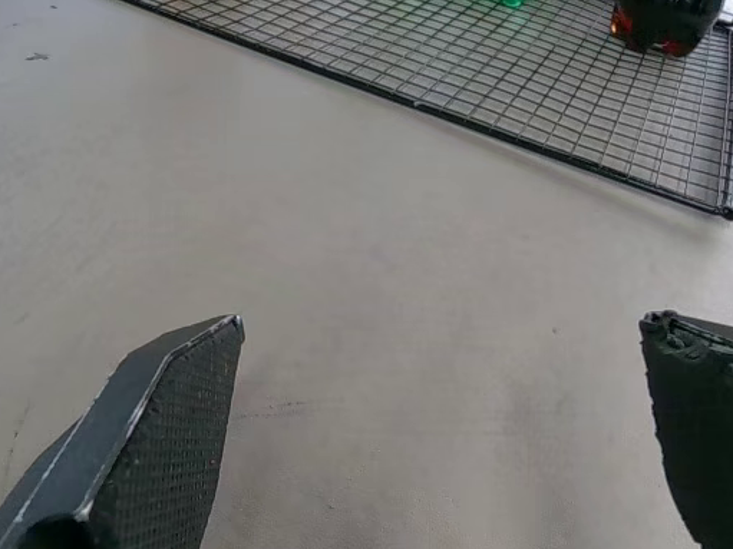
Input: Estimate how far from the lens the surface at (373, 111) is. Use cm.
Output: Approximately 24.9 centimeters
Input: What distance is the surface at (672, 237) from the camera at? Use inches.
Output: Approximately 8.5 inches
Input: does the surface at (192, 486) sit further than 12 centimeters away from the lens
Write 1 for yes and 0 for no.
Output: 0
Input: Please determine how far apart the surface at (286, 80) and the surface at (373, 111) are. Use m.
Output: Approximately 0.043 meters
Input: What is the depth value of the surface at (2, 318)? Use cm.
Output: Approximately 14.5 centimeters
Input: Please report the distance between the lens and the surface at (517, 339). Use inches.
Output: Approximately 6.6 inches
